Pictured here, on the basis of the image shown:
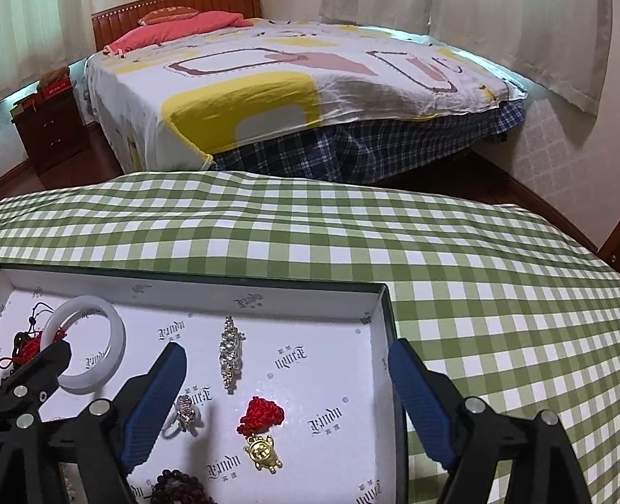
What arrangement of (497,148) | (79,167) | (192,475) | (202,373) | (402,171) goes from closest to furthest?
(192,475) < (202,373) < (402,171) < (497,148) < (79,167)

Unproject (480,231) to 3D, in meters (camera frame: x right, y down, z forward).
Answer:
(0.179, -0.024, 0.271)

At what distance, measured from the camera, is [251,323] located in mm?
174

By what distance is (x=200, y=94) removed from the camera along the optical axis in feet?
0.987

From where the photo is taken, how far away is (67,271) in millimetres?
157

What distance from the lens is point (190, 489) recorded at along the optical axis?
3.87 inches

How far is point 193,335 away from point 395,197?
241mm

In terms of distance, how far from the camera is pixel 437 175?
3.937 ft

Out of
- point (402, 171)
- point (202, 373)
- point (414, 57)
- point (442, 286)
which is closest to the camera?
point (202, 373)

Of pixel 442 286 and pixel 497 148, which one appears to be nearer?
pixel 442 286

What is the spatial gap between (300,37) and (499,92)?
0.741m

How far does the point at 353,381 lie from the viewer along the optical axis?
152 mm

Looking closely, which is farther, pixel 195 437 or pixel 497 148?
pixel 497 148

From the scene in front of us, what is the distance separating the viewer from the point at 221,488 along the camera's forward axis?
4.18 inches

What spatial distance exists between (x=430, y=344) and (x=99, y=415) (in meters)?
0.178

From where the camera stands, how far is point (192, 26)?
1.318 m

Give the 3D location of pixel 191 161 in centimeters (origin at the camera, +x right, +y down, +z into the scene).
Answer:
(-13.5, -10.7, 31.2)

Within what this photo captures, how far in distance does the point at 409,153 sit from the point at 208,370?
646 mm

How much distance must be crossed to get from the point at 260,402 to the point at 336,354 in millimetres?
52

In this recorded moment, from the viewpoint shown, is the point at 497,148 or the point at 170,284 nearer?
the point at 170,284

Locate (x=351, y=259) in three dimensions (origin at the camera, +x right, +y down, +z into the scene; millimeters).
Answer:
(29, 5, 206)

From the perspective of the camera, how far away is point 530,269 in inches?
8.79

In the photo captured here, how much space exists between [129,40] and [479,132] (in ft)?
6.189
